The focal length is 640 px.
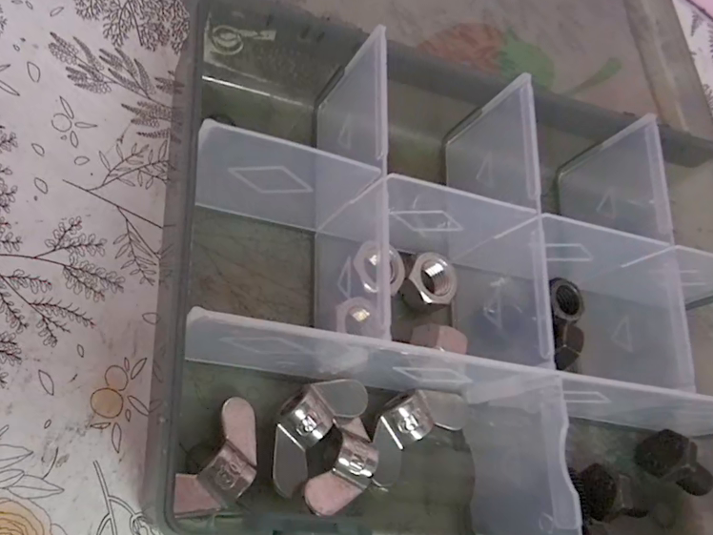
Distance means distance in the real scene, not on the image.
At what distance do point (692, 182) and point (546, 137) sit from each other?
8.1 cm

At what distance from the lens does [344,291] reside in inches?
10.40

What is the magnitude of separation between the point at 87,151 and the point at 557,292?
232 millimetres

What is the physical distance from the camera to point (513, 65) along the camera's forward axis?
0.404 meters

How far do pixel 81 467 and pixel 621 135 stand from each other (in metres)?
0.292

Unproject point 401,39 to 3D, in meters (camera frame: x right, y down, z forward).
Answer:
(0.019, -0.111, 0.367)

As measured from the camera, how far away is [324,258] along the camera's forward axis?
0.283 m

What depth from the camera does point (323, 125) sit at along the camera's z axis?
0.307 metres

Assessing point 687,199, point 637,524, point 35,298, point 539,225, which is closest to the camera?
point 35,298

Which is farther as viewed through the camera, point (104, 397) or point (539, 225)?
point (539, 225)

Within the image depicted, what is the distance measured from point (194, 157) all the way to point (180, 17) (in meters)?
0.108

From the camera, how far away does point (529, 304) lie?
282 millimetres

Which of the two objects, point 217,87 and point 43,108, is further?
point 217,87

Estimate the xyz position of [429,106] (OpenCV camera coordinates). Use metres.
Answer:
(0.029, -0.069, 0.327)

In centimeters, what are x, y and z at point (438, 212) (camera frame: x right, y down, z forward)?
(3.0, -2.0, 28.6)

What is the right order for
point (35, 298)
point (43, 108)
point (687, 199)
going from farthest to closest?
point (687, 199) > point (43, 108) > point (35, 298)

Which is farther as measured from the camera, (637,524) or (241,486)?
(637,524)

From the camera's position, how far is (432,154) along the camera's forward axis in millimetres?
345

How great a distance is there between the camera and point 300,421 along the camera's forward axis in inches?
9.71

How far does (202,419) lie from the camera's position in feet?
0.787

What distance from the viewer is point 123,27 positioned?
284 mm

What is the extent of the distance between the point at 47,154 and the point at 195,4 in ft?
0.268

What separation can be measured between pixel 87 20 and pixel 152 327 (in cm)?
13.5
